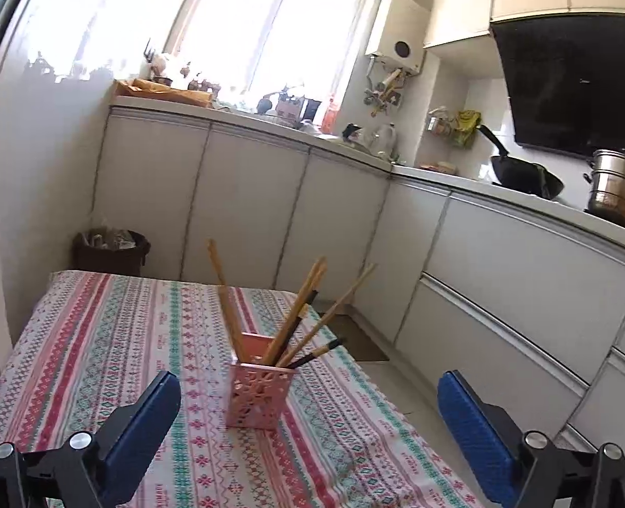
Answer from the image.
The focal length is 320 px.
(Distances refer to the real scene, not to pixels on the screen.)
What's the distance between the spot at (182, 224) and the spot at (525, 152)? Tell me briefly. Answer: ~5.5 ft
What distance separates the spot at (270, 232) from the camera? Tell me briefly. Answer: Close to 4.3 ft.
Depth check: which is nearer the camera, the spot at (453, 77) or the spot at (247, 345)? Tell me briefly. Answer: Pretty sure it's the spot at (247, 345).
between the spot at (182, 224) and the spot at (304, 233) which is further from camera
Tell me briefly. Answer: The spot at (304, 233) lies farther out.
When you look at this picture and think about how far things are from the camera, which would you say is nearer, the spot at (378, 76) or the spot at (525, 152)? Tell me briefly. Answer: Should be the spot at (525, 152).
